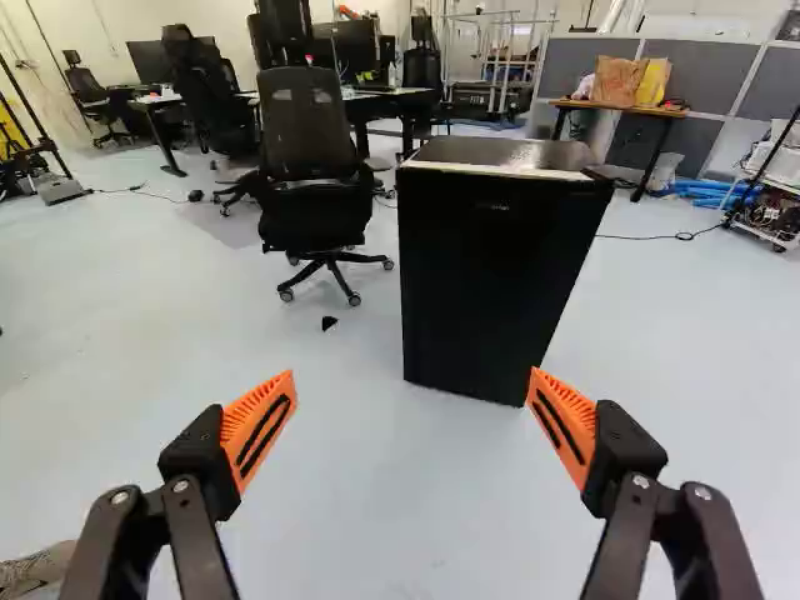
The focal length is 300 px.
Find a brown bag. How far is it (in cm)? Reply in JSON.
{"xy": [618, 75], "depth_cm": 219.8}
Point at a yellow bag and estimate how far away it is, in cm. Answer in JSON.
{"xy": [651, 88], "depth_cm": 223.0}
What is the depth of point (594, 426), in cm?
12.8
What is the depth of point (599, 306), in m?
1.499
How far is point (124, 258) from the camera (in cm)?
196.9
